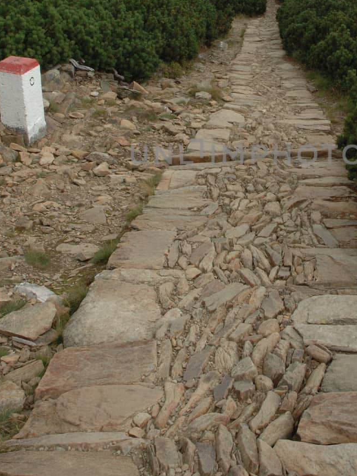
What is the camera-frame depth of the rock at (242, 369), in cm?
350.2
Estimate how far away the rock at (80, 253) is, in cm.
499.2
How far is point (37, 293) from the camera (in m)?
4.344
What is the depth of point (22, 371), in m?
3.629
